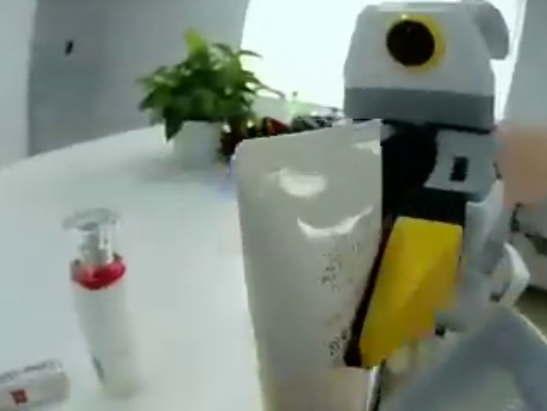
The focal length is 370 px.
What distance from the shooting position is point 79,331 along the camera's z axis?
0.354 meters

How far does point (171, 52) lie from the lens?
2.393 meters

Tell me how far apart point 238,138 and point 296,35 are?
1445 mm

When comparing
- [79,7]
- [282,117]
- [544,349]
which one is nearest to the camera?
[544,349]

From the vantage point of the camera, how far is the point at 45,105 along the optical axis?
9.139 ft

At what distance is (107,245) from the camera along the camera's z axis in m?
0.249

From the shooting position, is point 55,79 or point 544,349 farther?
point 55,79

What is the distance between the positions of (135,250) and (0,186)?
23.06 inches

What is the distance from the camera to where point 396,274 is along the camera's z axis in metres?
0.086

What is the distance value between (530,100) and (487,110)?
2176 mm

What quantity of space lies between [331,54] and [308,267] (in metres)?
2.295

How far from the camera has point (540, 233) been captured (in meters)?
1.701

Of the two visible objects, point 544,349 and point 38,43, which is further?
point 38,43

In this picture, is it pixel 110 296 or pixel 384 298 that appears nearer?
pixel 384 298

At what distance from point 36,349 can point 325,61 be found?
7.212 ft

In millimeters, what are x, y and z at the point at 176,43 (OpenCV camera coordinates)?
(-701, -1172, 2366)

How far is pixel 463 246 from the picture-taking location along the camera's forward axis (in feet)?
0.367

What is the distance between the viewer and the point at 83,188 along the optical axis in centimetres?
78.2

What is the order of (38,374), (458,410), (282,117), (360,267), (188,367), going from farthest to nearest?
(282,117) > (188,367) > (38,374) > (458,410) > (360,267)

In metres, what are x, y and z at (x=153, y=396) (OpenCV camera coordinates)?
(-0.114, 0.170, 0.289)

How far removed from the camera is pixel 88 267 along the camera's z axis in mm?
242

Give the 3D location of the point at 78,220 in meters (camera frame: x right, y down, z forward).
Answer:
(-0.146, 0.006, 0.244)

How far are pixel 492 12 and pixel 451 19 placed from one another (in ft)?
0.104
